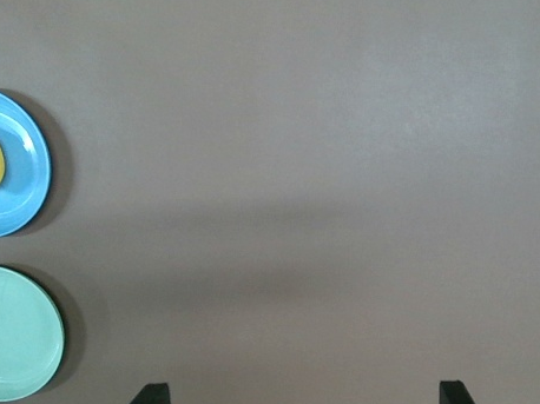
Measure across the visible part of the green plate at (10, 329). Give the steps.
Physical size ~ 18.4 cm
Edge pixels: (10, 270), (10, 399)
Apparent size = 399 - 270 = 129 px
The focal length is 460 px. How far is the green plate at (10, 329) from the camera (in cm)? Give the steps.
Depth = focal length * physical size / apparent size = 460 * 18.4 / 129 = 65.6 cm
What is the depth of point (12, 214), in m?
0.600
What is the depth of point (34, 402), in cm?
65.6
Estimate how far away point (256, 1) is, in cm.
55.7
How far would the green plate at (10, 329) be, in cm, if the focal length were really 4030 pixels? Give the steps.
Depth = focal length * physical size / apparent size = 4030 * 18.4 / 129 = 574.8 cm
